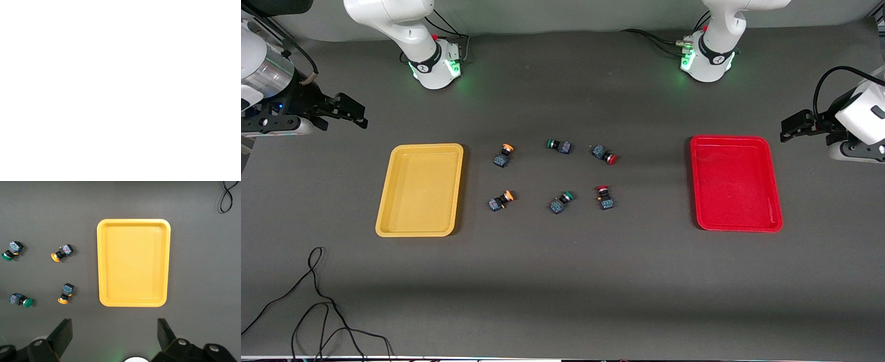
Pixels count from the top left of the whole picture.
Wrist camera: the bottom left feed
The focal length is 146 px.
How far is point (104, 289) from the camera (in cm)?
58.4
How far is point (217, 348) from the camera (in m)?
0.094
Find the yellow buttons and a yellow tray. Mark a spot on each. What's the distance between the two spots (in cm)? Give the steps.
Yellow buttons: pixel (62, 252), depth ≈ 55.1 cm
Yellow tray: pixel (133, 262), depth ≈ 57.2 cm
Difference across the image ≈ 27.2 cm
Depth difference = 57.2 - 55.1 = 2.1 cm
Distance = √(difference across the image² + depth difference²) = √(27.2² + 2.1²) = 27.3 cm
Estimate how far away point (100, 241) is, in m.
0.536
